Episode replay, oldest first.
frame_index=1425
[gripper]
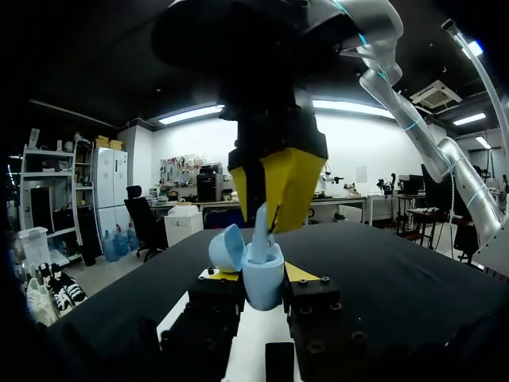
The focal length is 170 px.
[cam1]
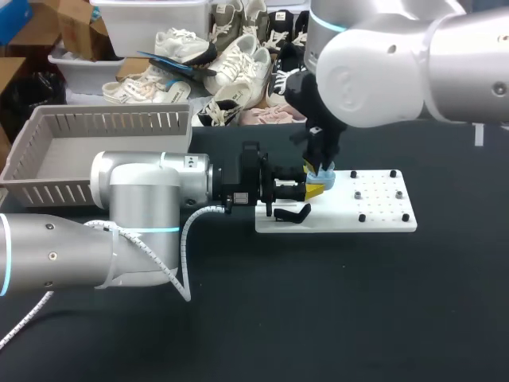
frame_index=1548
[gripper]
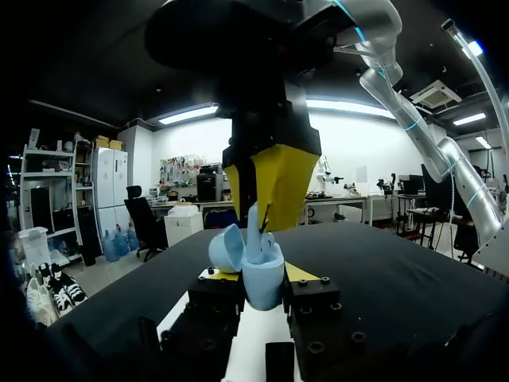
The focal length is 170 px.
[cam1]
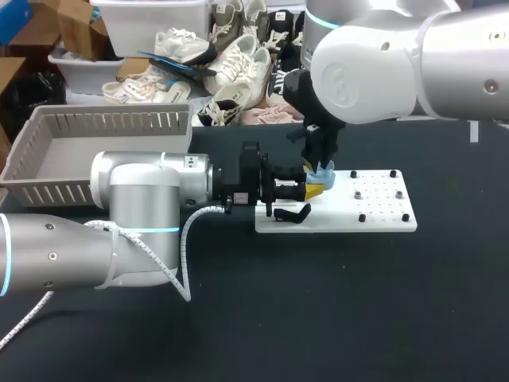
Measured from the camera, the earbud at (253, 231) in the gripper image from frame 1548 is 10 cm away.
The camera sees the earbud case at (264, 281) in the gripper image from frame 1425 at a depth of 8 cm.
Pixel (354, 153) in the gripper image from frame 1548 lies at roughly 291 cm from the camera.
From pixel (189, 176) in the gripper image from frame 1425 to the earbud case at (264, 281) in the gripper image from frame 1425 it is 349 cm.
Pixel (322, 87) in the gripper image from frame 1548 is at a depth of 251 cm.
